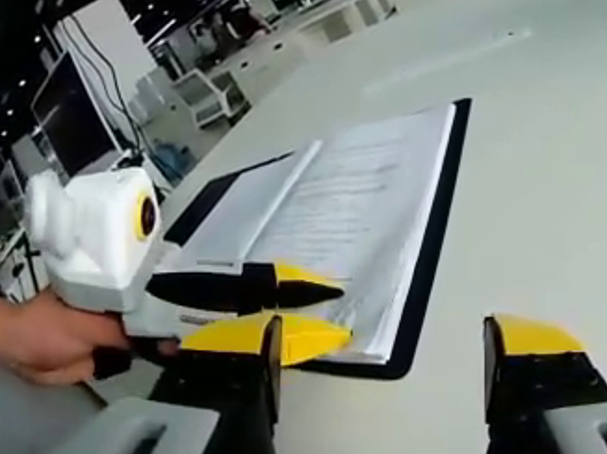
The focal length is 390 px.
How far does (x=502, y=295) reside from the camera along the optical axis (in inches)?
7.79

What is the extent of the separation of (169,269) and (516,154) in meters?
0.268

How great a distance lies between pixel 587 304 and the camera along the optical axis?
0.158 meters

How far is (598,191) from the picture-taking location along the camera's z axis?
0.196 metres

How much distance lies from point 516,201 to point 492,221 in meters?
0.023

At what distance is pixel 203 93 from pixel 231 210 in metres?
3.120

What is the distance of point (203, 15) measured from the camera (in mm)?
4935

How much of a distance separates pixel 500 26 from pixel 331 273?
19.36 inches

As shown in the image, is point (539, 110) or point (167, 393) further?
point (539, 110)

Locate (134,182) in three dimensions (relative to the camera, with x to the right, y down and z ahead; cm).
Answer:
(-9.5, -2.1, 20.5)

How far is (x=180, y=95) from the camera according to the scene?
11.328 feet

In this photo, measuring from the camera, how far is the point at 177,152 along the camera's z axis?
4000mm

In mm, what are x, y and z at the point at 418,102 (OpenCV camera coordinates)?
(142, -153, 454)

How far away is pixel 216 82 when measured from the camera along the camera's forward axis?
3.394m

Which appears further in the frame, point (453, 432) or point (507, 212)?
point (507, 212)

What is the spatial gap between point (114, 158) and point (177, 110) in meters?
3.194

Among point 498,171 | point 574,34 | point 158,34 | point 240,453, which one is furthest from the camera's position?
point 158,34

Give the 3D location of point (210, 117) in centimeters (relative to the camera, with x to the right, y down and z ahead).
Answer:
(-86.4, -95.4, 340.0)

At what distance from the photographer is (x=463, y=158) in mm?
313

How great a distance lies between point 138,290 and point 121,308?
0.057 ft

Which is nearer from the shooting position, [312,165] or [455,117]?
[455,117]

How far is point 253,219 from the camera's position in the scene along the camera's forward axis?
1.481ft

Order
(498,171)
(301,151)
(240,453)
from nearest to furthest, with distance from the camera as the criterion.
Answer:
(240,453) → (498,171) → (301,151)
